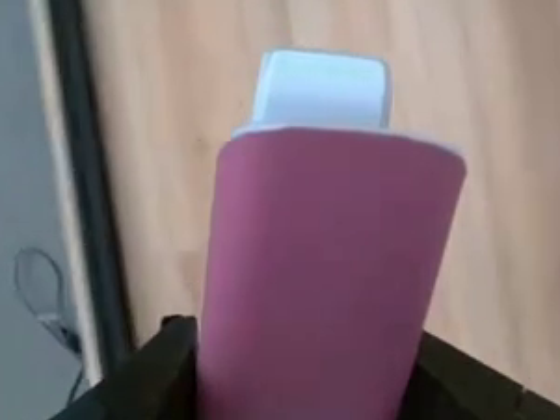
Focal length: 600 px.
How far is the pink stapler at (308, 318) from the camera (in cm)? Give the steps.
True span ≈ 2.9 cm
Edges: (202, 305), (420, 333)
Span in pixels = √((420 − 202)² + (333 − 305)²) = 220 px
Distance = focal length × true span ÷ span in pixels = 600 × 2.9 ÷ 220 = 7.9 cm
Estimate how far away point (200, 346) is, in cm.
8.8
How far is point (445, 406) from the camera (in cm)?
7.6
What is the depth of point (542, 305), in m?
0.311
